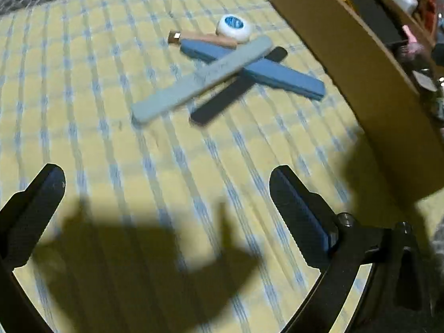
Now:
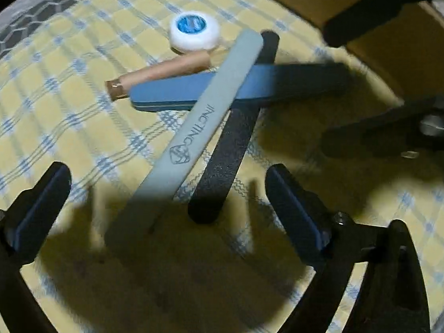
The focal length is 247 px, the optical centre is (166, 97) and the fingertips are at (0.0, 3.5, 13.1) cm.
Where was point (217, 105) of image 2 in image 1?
[230, 64]
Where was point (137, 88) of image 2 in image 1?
[186, 41]
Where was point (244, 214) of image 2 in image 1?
[222, 131]
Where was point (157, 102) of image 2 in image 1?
[195, 51]
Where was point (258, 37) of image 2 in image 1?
[271, 43]
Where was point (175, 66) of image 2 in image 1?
[214, 39]
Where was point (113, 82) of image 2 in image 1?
[175, 33]
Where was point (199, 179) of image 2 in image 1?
[203, 103]
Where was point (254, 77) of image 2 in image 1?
[260, 63]
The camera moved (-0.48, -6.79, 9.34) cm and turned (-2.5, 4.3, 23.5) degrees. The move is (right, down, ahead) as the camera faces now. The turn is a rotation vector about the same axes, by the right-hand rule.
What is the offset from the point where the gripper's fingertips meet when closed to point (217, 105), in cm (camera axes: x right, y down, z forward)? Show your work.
In image 1: (230, 64)
Lens distortion: small
Corrected for the turn = (230, 64) rotated by (2.5, -4.3, -23.5) degrees = (191, 35)
Parallax in y = 35 - 105 = -70 px
Pixels from centre = 35 - 97 = -62 px
Depth = (focal length × move down - pixels from centre × move ahead) / parallax = (247 × (-6.79) - (-62) × 9.34) / (-70) = (-1677.13 - (-579.08)) / (-70) = -1098.05 / (-70) = 15.7 cm
Right of the camera = (x - centre x) × depth / focal length = (217 - 166) × 15.7 / 247 = 3.2 cm
Down from the camera = (y - centre y) × depth / focal length = (105 - 97) × 15.7 / 247 = 0.5 cm
Offset = (right, down, depth) - fingertips = (3.2, 0.5, 15.7) - (0.0, 3.5, 13.1) = (3.2, -3.0, 2.6) cm
Between the fingers? no
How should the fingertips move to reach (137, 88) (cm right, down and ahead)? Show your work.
In image 1: (186, 41)
Lens distortion: small
Corrected for the turn = (186, 41) rotated by (2.5, -4.3, -23.5) degrees = (142, 30)
Parallax in y = 30 - 88 = -58 px
Pixels from centre = 30 - 97 = -67 px
Depth = (focal length × move down - pixels from centre × move ahead) / parallax = (247 × (-6.79) - (-67) × 9.34) / (-58) = (-1677.13 - (-625.78)) / (-58) = -1051.35 / (-58) = 18.1 cm
Right of the camera = (x - centre x) × depth / focal length = (137 - 166) × 18.1 / 247 = -2.1 cm
Down from the camera = (y - centre y) × depth / focal length = (88 - 97) × 18.1 / 247 = -0.7 cm
Offset = (right, down, depth) - fingertips = (-2.1, -0.7, 18.1) - (0.0, 3.5, 13.1) = (-2.1, -4.2, 5.0) cm
Between the fingers? no
